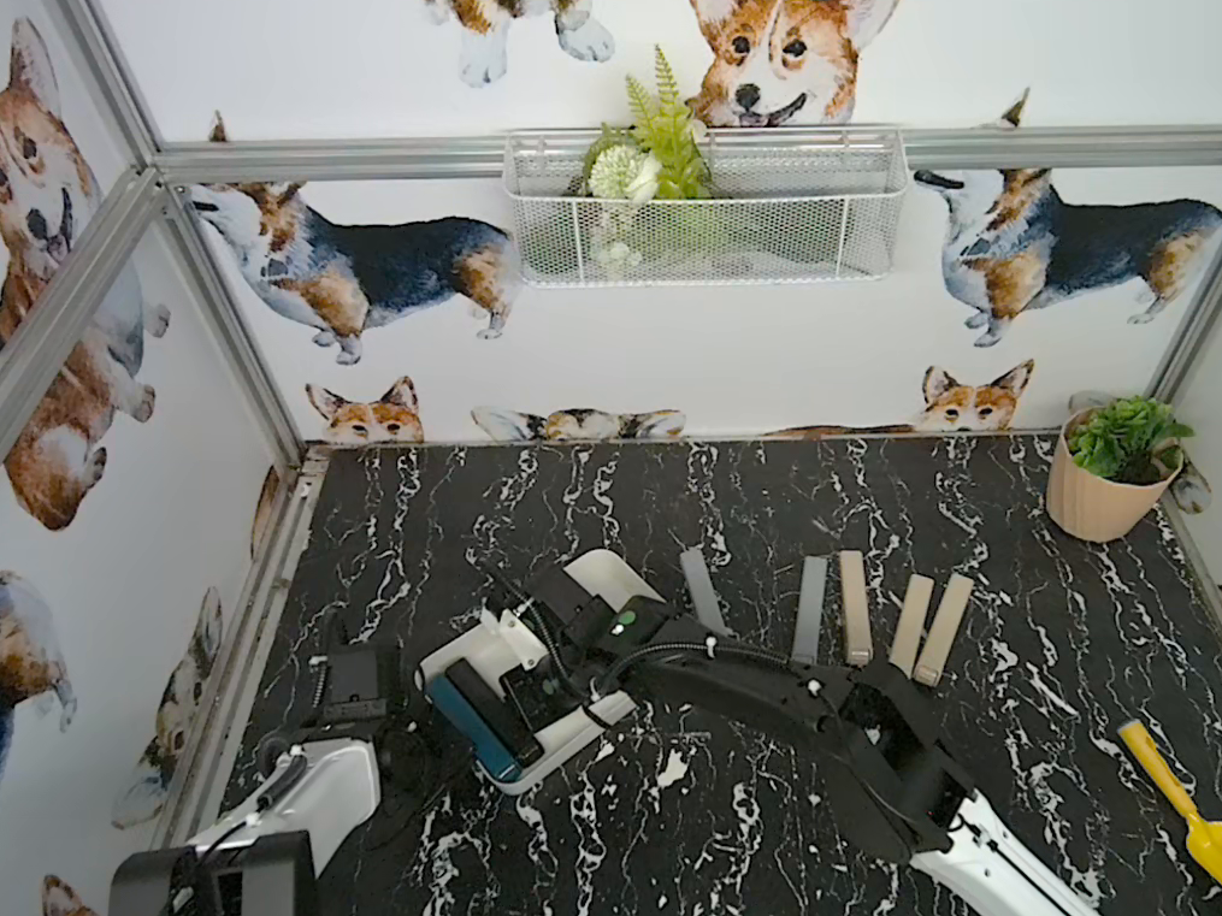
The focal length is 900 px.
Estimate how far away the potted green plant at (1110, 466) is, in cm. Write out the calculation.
Physical span ≈ 18.5 cm
Endpoints: (1068, 534), (1153, 398)
Apparent span = √((1153 − 1068)² + (534 − 398)²) = 160 px
Depth = focal length × physical span ÷ apparent span = 900 × 18.5 ÷ 160 = 104.1 cm
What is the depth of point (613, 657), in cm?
74.5
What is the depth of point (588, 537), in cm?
114.3
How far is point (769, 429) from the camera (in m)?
1.280
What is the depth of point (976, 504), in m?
1.173
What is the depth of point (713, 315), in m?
1.128
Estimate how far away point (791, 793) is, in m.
0.921
